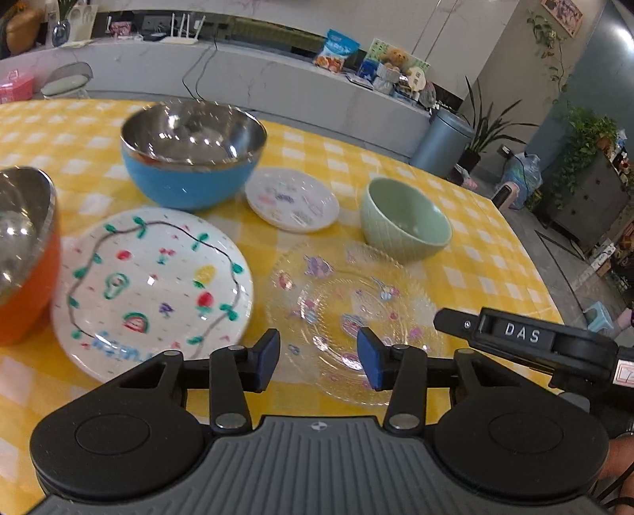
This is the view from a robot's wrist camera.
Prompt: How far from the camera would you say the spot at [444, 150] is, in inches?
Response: 54.0 inches

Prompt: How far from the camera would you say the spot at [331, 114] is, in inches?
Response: 55.8 inches

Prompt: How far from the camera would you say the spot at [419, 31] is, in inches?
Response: 47.8 inches

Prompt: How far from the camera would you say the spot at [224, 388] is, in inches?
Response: 2.9 inches

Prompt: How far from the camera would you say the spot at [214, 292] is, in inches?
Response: 7.6 inches

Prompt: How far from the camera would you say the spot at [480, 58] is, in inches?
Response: 51.3 inches

